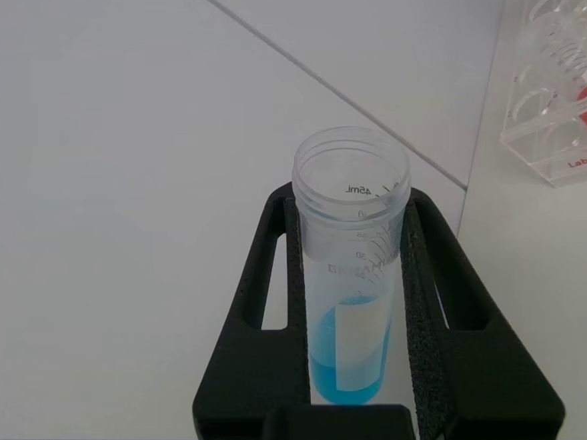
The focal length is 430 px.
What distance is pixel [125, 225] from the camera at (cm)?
27.1 cm

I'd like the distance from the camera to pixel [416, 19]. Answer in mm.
455 mm

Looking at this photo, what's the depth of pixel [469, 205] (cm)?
42.3 cm

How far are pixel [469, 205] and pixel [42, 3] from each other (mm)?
386 mm

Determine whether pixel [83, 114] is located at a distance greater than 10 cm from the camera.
Yep

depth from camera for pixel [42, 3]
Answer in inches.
10.6 in

